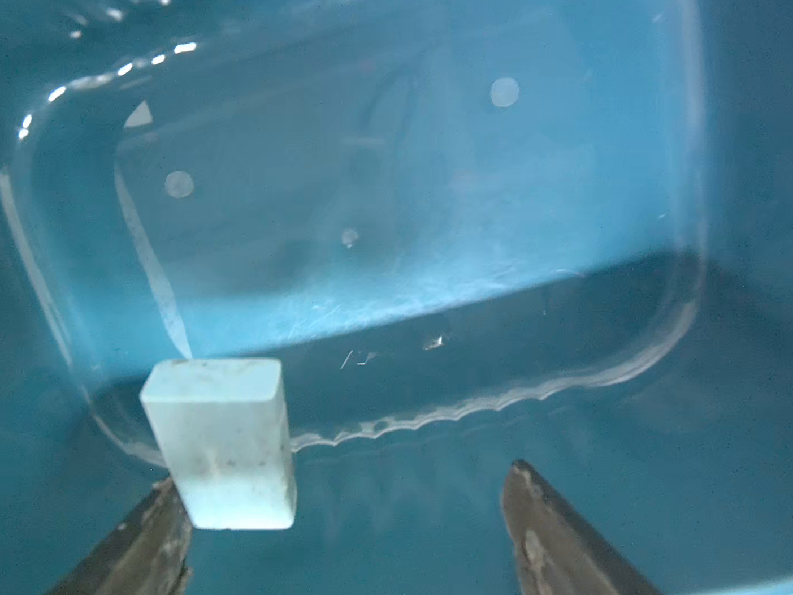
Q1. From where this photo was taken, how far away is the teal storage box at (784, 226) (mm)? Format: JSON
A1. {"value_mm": 102}

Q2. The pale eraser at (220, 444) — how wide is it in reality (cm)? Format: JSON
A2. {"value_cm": 2.7}

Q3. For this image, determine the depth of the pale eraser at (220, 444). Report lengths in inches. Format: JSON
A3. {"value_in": 3.0}

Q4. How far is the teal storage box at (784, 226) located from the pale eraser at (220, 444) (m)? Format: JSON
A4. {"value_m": 0.151}

